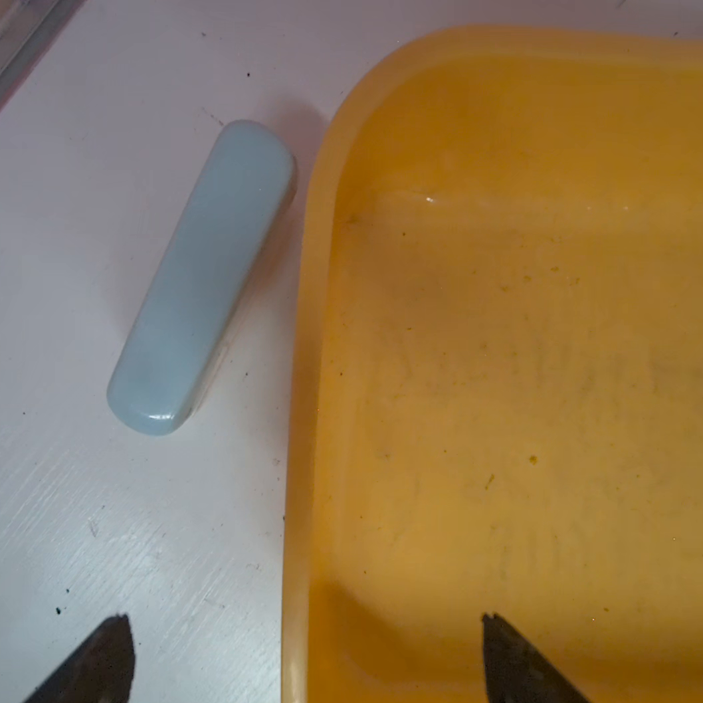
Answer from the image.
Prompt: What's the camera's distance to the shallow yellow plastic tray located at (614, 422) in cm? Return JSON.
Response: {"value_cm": 20.2}

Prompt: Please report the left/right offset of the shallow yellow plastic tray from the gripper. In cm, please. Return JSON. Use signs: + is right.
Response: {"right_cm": 14.3}

